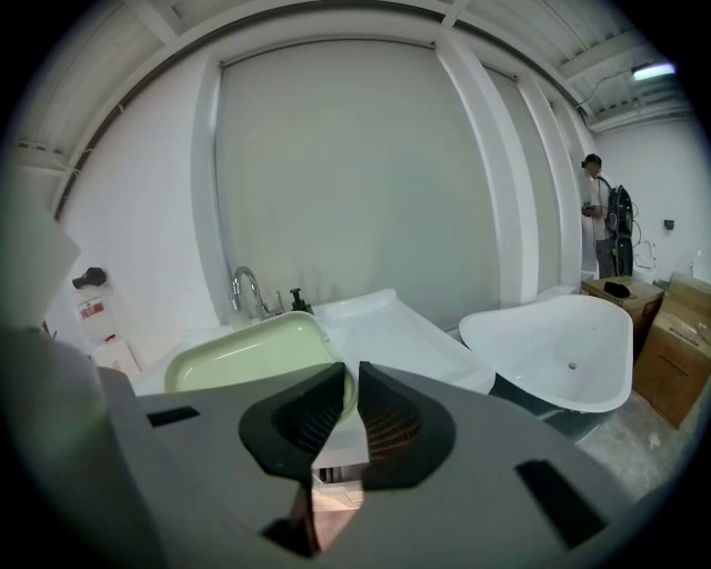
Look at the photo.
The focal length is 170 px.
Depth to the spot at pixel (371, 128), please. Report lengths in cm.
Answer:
Approximately 66.3 centimeters.
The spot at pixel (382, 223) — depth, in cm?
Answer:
Approximately 75.5 centimeters.
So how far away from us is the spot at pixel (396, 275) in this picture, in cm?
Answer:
Approximately 80.4 centimeters.
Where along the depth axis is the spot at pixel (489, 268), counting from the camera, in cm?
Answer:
Approximately 86.1 centimeters.
